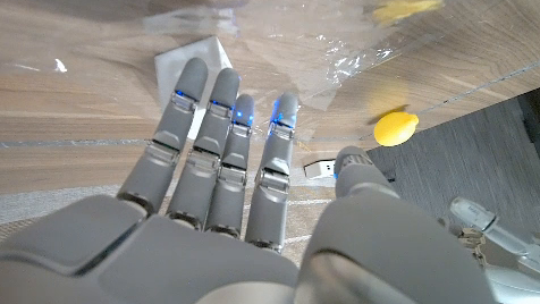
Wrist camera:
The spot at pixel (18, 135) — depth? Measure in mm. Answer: 242 mm or so.
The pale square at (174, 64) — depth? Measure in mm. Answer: 204 mm or so.
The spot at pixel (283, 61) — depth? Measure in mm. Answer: 236 mm or so.
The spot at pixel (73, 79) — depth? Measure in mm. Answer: 192 mm or so.
